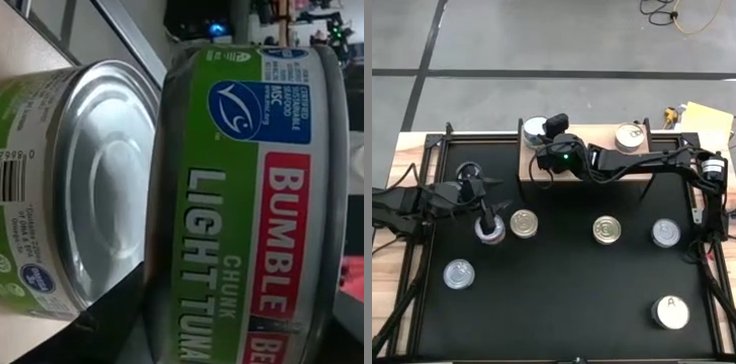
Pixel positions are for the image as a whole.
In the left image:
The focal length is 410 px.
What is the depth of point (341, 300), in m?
0.081
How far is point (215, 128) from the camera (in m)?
0.075
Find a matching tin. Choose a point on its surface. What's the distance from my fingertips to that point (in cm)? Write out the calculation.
Where the fingertips would meet: pixel (225, 282), depth ≈ 10.9 cm
Matching tin: pixel (37, 196), depth ≈ 9.8 cm
Forward = object depth - fingertip depth = 9.8 - 10.9 = -1.1 cm
Right of the fingertips ≈ -4.6 cm
Down from the fingertips ≈ -2.2 cm
Total distance = sqrt(forward^2 + right^2 + down^2) = sqrt((-1.1)^2 + (-4.6)^2 + (-2.2)^2) = 5.2 cm
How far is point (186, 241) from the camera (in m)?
0.077
